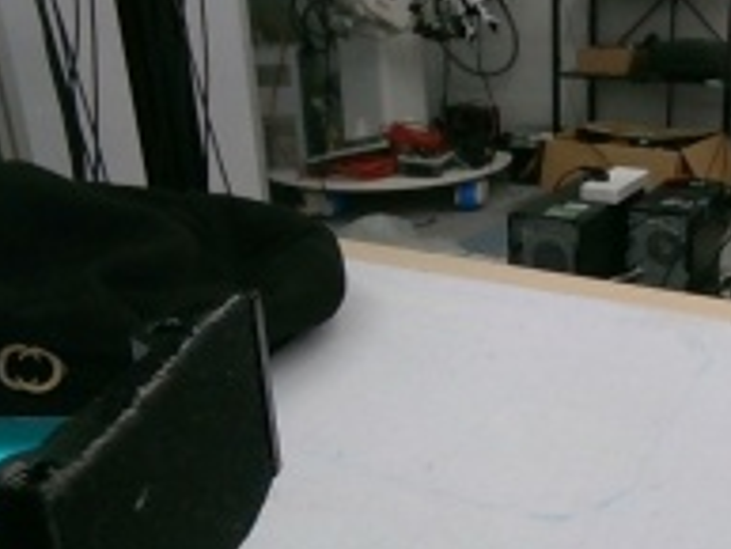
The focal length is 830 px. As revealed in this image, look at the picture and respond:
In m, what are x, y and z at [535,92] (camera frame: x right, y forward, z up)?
(0.755, 3.594, 0.806)

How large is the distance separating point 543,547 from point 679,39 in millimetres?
3111

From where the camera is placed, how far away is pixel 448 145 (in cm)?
324.1

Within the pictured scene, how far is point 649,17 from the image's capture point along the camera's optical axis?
3.273 meters

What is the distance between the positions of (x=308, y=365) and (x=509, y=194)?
2.999m

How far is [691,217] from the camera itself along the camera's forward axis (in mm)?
1719

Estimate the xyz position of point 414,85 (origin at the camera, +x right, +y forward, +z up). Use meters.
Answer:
(0.211, 3.408, 0.771)

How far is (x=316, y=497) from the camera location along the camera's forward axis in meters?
0.314

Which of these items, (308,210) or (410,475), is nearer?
(410,475)

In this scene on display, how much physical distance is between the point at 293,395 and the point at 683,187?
5.696 ft

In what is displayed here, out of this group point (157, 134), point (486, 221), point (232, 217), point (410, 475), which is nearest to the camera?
point (410, 475)

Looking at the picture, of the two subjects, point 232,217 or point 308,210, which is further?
point 308,210

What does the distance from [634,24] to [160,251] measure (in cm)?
331.0

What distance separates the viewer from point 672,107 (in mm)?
3243

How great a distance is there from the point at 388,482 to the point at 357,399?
7.0cm

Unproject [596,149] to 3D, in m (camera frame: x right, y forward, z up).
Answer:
(0.789, 2.741, 0.431)

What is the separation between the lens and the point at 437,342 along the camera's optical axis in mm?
435

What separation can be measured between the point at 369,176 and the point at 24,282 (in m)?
2.766

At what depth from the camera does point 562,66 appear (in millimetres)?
3264

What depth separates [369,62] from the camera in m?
3.291

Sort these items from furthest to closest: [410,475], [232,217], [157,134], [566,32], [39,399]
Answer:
[566,32] > [157,134] > [232,217] > [39,399] > [410,475]

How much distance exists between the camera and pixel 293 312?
0.402 metres

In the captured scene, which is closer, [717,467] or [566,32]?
[717,467]
